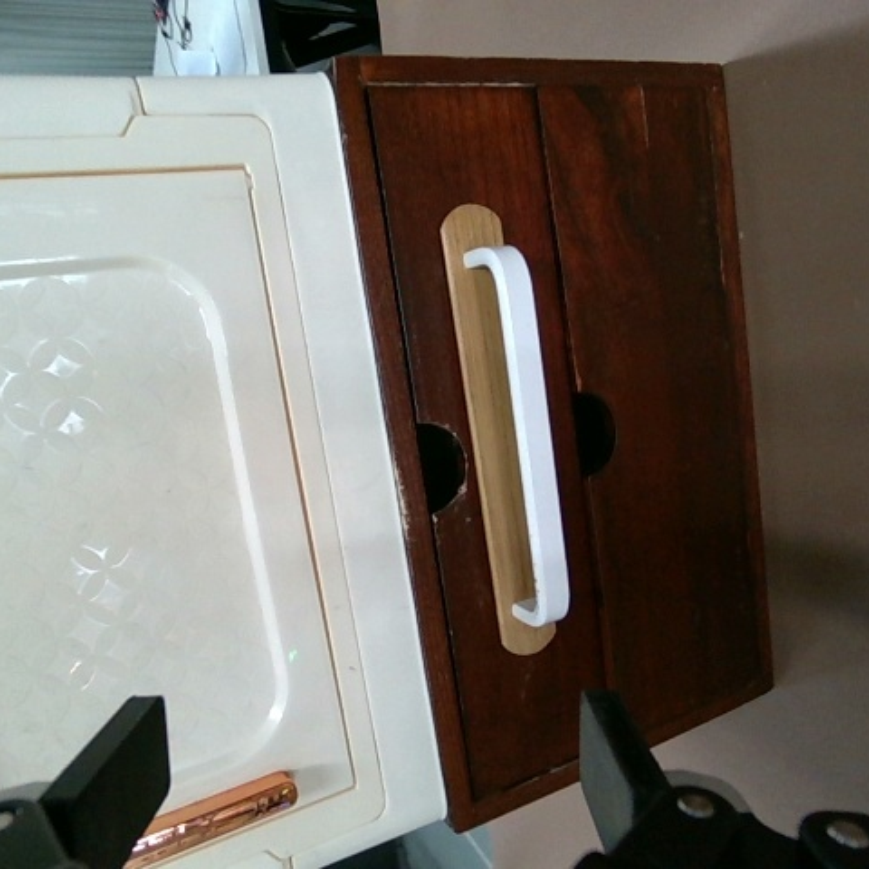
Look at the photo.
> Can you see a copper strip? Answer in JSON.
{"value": true}
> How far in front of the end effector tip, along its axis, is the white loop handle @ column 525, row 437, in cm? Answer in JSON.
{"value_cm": 13.3}
